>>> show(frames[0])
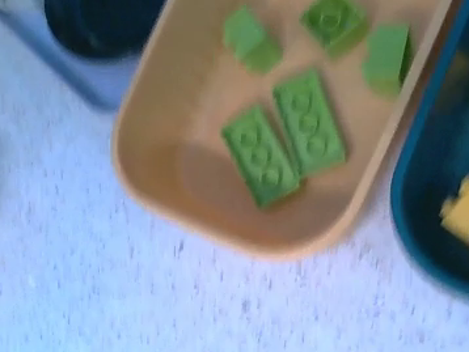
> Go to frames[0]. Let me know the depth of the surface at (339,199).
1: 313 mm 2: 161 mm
1
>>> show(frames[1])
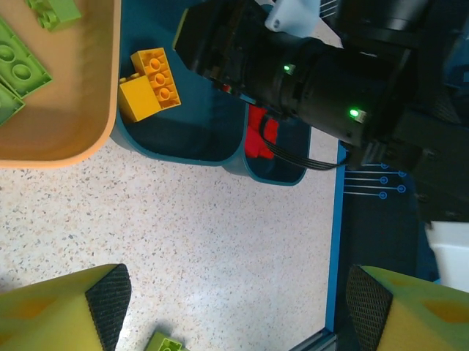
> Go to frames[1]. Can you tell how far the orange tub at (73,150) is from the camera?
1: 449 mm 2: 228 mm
2
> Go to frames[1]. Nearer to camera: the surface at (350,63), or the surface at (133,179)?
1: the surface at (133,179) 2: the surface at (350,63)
2
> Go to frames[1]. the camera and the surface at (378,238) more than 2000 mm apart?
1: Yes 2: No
2
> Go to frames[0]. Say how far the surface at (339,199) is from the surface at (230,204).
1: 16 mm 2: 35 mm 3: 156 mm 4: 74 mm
4
